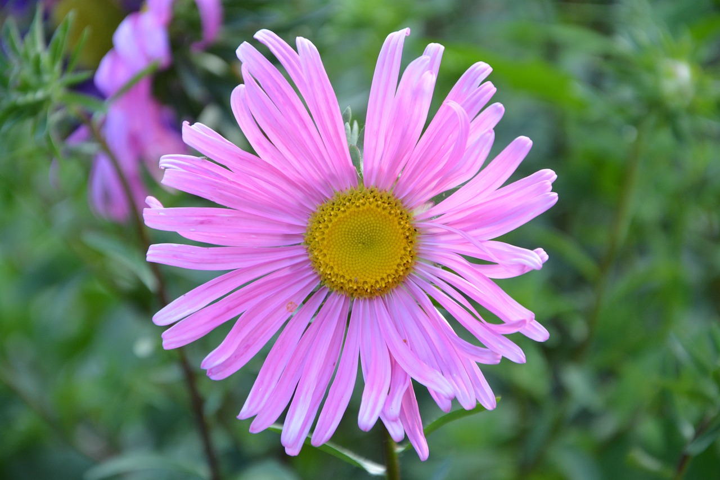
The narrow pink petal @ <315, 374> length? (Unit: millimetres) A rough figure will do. 32
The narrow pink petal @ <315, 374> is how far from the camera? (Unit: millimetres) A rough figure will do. 191
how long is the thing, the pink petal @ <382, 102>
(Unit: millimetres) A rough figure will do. 28
